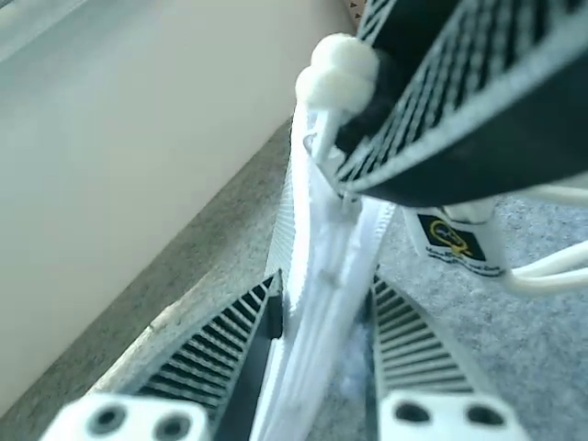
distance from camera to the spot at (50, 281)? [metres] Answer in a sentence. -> It's 0.429 metres away.
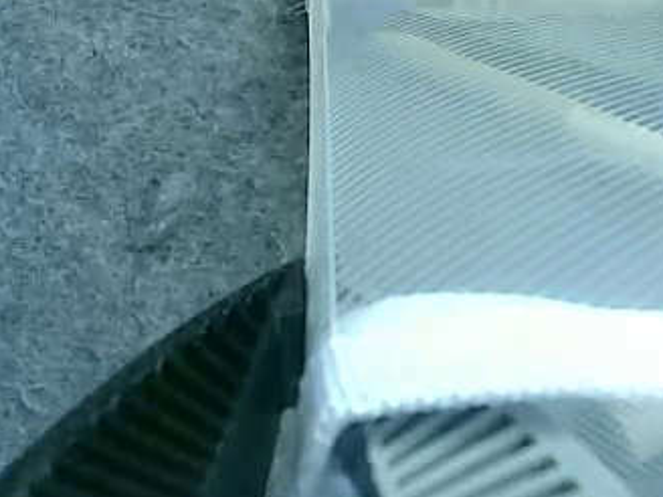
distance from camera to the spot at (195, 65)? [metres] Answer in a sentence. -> It's 0.274 metres away.
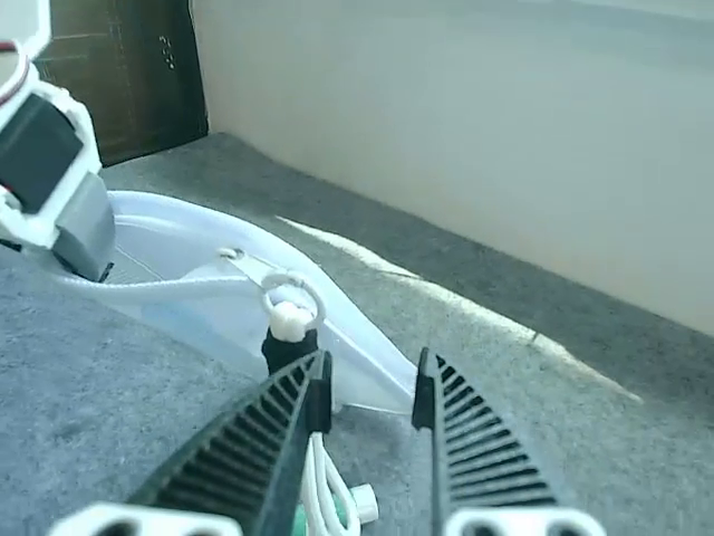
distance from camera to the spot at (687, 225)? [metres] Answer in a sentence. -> It's 0.406 metres away.
